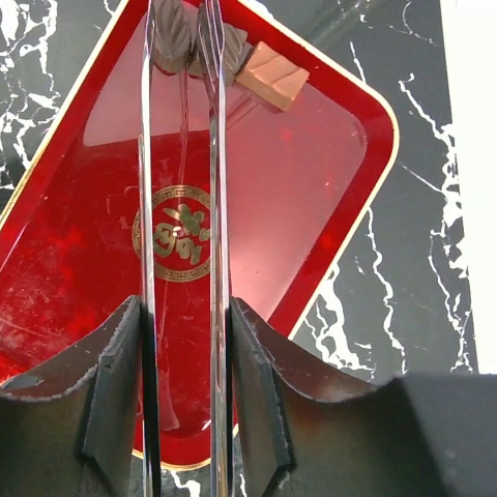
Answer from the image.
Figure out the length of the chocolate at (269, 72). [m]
0.032

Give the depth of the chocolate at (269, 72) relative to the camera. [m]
0.214

